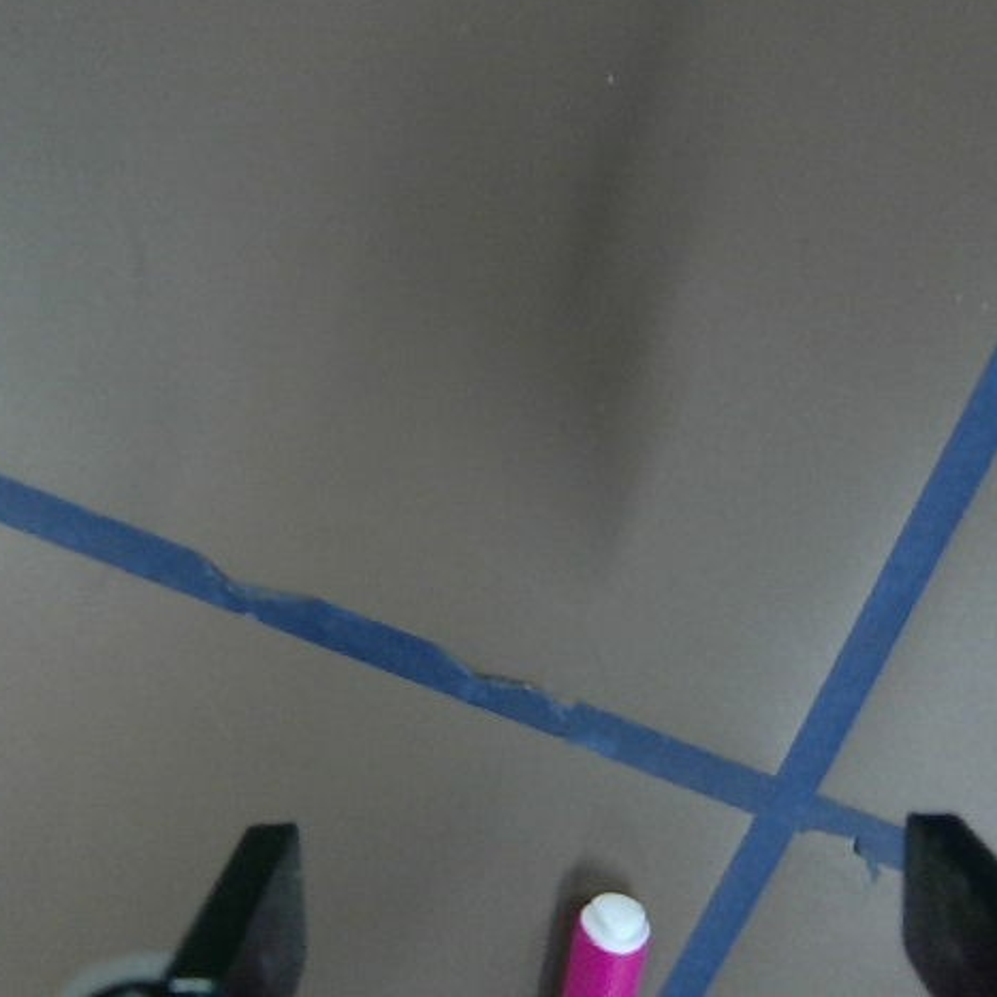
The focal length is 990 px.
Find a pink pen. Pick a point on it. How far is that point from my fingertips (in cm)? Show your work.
Where the fingertips would meet: at (598, 849), depth ≈ 16.0 cm
Pink pen: at (611, 934), depth ≈ 21.2 cm
Ahead = object depth − fingertip depth = 21.2 − 16.0 = 5.2 cm
Right of the fingertips ≈ 0.6 cm
Down from the fingertips ≈ 3.8 cm
Straight-line distance = √(ahead² + right² + down²) = √(5.2² + 0.6² + 3.8²) = 6.5 cm
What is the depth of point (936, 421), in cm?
18.8
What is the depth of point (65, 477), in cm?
19.5
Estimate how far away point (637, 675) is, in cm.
20.3
